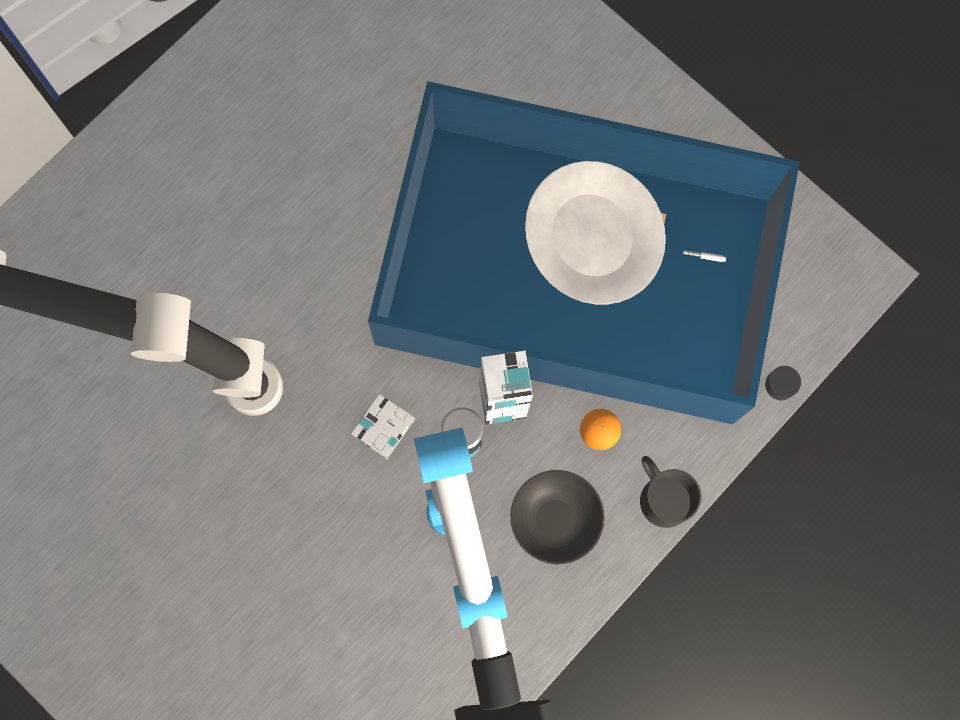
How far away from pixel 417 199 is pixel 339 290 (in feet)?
0.666

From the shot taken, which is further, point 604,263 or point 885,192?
point 885,192

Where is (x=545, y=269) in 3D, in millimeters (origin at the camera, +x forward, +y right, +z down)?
(2146, 104, -144)

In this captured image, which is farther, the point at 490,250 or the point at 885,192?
the point at 885,192

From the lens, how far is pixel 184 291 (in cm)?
223.7

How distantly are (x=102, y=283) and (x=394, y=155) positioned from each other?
53.1cm

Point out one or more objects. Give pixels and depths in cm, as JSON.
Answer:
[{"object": "cap", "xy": [783, 383], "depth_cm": 218.9}, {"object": "bowl", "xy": [557, 517], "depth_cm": 216.5}]

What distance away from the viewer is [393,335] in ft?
6.948

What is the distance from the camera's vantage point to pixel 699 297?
224.5 cm

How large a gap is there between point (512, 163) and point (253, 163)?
1.437 ft

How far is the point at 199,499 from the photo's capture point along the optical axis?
2167 millimetres

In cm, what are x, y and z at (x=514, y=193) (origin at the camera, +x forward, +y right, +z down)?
(227.7, 5.8, -28.1)

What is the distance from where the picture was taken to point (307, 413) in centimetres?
219.8

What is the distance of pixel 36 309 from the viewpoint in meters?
1.837

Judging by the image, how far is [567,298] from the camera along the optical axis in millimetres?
2241

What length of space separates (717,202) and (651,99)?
0.214m

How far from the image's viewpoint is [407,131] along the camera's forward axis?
90.55 inches
